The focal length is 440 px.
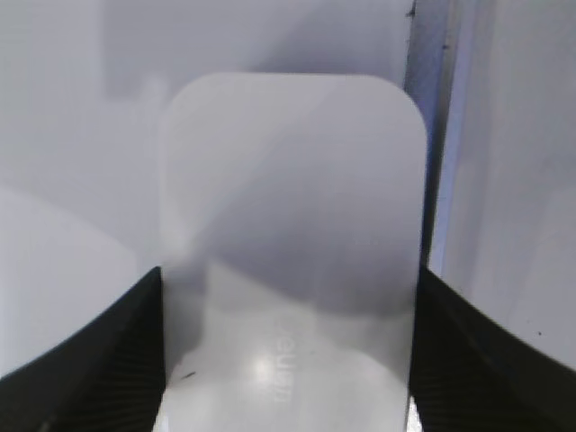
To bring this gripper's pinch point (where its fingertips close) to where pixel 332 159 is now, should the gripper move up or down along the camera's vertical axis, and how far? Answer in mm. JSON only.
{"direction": "up", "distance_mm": 35}

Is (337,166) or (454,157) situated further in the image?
(454,157)

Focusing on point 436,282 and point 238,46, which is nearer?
point 436,282

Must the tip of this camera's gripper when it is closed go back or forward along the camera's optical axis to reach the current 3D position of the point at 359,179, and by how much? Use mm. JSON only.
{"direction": "back", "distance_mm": 20}

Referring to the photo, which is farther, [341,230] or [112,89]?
[112,89]

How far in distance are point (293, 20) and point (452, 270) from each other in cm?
9.7

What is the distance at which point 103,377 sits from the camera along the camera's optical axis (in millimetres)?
73

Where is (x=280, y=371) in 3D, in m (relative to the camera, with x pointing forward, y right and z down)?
(0.107, -0.002, 0.042)

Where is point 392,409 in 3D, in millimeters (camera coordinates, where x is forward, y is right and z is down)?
(108, 25, 51)

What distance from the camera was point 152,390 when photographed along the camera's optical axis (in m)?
0.10

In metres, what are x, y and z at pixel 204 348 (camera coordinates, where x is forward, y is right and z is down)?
(0.107, -0.021, 0.036)

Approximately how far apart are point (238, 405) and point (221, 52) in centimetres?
9.7

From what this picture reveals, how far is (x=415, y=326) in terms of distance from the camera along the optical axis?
0.10m

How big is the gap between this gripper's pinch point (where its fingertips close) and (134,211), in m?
0.06

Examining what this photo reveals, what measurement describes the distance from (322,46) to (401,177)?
53 millimetres

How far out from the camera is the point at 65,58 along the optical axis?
0.13 metres

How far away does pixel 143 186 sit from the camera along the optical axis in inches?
5.50

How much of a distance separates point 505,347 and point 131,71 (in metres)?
0.12

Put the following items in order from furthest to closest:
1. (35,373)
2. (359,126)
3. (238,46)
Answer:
(238,46) → (359,126) → (35,373)

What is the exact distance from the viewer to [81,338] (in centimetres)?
8.2

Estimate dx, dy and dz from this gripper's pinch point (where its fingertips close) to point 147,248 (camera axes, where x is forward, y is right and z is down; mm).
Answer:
(23, -45, -9)

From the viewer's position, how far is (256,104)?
100 millimetres

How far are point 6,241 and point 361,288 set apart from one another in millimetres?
114

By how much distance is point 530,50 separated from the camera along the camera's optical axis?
13.9 cm

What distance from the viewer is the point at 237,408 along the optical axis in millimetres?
109

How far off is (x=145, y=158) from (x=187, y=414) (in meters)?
0.07

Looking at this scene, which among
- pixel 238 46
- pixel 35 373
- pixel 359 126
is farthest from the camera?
pixel 238 46
